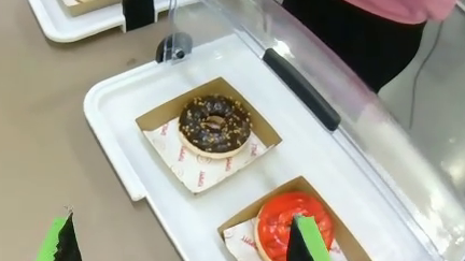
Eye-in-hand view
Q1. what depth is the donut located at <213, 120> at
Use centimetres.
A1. 50.2 centimetres or so.

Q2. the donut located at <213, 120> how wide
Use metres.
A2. I'd say 0.091 metres.

